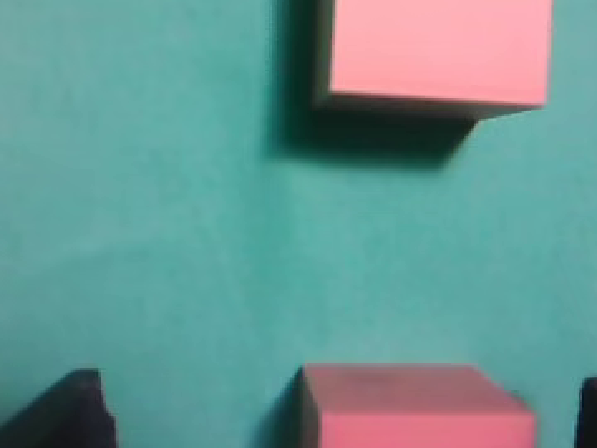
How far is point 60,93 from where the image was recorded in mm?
135

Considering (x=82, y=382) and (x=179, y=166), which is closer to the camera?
(x=82, y=382)

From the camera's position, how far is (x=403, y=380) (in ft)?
0.426

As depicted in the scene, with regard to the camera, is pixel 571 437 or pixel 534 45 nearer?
pixel 534 45

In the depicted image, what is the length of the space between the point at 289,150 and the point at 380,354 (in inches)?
1.51

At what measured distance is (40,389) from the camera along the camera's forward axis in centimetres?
13.8

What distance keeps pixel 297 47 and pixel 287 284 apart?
0.132 feet

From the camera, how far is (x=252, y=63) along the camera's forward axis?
13.6 cm

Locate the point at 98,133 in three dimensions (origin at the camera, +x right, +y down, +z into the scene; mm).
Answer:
(-33, -15, 135)

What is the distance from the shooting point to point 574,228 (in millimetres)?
142

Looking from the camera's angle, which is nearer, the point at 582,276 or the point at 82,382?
the point at 82,382

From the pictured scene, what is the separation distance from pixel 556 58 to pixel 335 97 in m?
0.046

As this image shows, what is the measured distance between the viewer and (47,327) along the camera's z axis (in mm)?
137

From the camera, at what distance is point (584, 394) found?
0.112 metres

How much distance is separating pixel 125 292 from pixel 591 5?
94 mm

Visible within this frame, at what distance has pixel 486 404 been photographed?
0.118 meters

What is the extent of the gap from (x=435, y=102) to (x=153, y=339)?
0.061 m

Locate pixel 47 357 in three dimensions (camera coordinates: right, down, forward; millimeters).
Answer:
(-41, 22, 137)

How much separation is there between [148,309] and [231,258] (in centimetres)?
1.6

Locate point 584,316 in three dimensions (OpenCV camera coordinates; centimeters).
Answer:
(5.1, 1.6, 14.3)

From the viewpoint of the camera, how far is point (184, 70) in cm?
13.6
